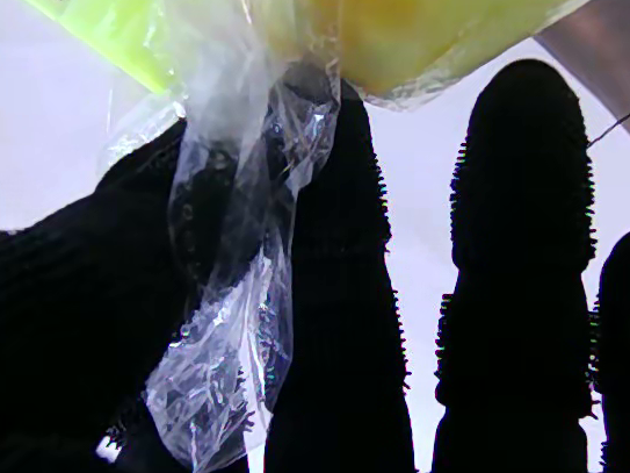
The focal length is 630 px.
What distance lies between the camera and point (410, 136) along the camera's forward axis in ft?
1.31

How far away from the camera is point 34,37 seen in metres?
0.50

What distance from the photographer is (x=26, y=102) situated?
1.642 feet

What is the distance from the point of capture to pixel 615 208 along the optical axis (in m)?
0.37

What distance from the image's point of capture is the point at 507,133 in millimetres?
103

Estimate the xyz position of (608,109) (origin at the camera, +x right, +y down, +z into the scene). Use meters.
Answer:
(0.183, -0.079, 0.380)

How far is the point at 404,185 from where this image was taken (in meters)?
0.40

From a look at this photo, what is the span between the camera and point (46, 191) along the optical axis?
48.8cm

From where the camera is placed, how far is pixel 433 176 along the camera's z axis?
1.296ft

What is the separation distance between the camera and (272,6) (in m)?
0.10
